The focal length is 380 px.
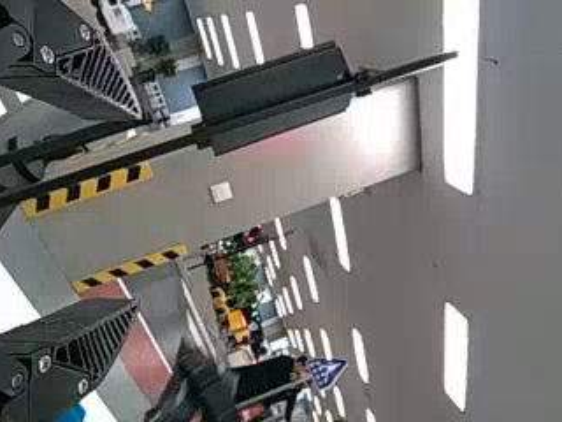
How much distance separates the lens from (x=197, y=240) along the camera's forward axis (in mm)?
2661

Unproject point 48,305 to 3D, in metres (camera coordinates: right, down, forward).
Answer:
(-1.334, 0.539, 2.127)

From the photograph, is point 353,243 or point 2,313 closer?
point 2,313

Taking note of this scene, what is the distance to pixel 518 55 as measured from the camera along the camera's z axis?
1.838 meters

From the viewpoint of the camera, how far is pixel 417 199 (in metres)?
3.128

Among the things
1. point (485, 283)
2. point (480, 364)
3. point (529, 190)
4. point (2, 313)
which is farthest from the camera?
point (480, 364)

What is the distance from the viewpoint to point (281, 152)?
2594 mm

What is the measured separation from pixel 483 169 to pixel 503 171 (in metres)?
0.149

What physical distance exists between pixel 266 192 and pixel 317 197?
0.401m

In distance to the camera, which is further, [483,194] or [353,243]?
[353,243]

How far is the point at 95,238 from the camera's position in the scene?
2.422 metres

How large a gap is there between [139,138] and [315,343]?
577.5 centimetres

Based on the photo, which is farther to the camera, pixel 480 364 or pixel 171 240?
pixel 480 364

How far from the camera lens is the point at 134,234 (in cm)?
249.4

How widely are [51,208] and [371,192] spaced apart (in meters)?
2.816

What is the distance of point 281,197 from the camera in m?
2.738

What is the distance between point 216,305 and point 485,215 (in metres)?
5.209

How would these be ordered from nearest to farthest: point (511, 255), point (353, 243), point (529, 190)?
1. point (529, 190)
2. point (511, 255)
3. point (353, 243)

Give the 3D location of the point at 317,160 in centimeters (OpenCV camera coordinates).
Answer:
(25.2, -35.5, 270.2)

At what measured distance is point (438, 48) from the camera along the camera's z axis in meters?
2.373

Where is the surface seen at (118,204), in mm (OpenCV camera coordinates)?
(-1034, -39, 2383)

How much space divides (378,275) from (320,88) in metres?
2.974

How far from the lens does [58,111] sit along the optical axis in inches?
139.40
